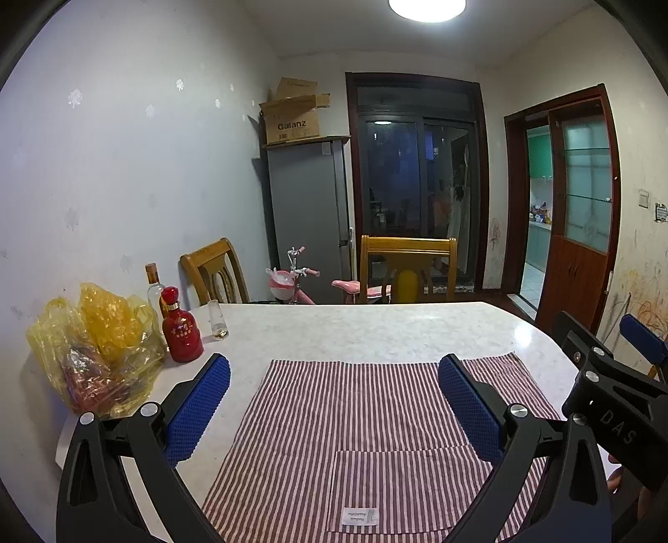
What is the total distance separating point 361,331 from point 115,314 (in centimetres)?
64.8

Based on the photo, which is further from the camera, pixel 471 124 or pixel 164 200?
pixel 471 124

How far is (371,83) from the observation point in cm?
215.0

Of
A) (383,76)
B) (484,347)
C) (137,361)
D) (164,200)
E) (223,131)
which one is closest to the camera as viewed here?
(137,361)

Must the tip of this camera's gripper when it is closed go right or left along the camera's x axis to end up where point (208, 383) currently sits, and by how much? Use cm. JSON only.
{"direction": "left", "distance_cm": 5.0}

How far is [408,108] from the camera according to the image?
2.240 meters

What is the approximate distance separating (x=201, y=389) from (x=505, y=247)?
128.22 inches

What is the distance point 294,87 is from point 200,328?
2059 millimetres

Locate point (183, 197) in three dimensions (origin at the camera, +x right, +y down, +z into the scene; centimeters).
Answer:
(-66.2, -37.3, 95.5)

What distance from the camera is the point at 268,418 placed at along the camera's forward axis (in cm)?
42.0

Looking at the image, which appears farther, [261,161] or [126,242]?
[261,161]

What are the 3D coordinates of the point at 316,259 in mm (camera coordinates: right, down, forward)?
(-131, -181, 2021)

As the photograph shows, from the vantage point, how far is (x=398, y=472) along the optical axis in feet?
0.983

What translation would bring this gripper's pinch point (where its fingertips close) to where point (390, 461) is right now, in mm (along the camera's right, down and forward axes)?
(90, 243, 190)

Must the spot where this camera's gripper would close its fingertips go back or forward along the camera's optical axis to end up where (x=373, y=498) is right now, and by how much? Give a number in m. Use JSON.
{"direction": "forward", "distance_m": 0.127}

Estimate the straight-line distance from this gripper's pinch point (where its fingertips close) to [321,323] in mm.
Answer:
648

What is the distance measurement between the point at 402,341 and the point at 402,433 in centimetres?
30.0

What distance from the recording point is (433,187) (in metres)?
2.604

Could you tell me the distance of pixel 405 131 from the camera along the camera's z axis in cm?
235.4

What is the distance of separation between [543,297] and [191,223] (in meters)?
2.790

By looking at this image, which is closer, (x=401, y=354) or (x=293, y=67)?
(x=401, y=354)

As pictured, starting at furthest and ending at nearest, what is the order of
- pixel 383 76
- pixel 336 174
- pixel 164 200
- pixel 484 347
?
pixel 383 76, pixel 336 174, pixel 164 200, pixel 484 347

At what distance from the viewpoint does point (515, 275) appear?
2.569 meters

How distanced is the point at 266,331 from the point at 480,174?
2768 millimetres

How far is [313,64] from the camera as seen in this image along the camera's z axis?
79.92 inches

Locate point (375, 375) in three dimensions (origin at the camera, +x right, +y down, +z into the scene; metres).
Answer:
(0.093, 0.202, 0.530)

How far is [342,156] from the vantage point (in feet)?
5.833
